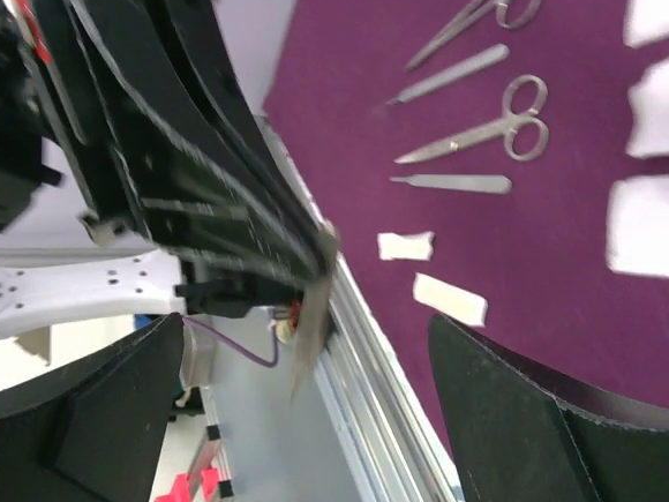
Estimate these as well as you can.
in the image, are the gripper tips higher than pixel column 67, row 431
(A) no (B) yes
B
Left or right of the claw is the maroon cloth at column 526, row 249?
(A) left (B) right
B
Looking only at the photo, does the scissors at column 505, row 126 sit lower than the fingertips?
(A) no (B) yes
A
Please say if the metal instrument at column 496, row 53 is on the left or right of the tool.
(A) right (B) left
A
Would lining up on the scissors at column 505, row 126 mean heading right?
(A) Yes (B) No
A
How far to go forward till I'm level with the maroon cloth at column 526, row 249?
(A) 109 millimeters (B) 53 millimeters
A
